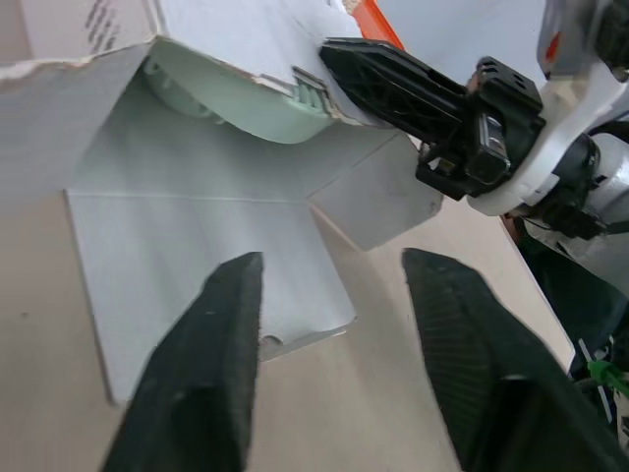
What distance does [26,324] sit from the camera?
127 millimetres

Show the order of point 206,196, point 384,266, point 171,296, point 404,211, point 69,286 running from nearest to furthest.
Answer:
point 69,286 < point 171,296 < point 206,196 < point 404,211 < point 384,266

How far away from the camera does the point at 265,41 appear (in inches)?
5.85

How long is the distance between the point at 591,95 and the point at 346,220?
6.27 inches

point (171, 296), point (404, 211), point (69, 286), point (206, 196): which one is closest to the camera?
point (69, 286)

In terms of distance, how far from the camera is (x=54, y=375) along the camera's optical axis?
12.6 cm

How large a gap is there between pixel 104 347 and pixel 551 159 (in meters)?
0.199

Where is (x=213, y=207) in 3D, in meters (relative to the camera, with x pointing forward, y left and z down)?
(0.206, 0.054, -0.015)

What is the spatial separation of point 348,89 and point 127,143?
11.0cm

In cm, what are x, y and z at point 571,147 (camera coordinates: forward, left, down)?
(18.1, -12.0, -4.2)

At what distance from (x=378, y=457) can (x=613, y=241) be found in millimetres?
165

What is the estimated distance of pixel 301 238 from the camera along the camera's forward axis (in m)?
0.250

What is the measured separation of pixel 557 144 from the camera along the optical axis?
0.555 ft

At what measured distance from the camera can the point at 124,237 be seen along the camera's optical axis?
163 millimetres

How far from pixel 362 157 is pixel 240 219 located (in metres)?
0.085

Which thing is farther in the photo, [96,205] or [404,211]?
[404,211]

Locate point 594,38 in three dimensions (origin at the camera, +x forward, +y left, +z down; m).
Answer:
(0.149, -0.108, -0.077)

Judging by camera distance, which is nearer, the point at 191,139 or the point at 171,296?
the point at 171,296

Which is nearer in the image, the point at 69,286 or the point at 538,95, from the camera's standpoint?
the point at 69,286

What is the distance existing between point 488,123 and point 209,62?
0.117 metres

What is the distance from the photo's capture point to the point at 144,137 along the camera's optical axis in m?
0.192

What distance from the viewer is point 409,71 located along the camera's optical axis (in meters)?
0.182

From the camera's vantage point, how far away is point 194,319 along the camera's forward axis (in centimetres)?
7.0
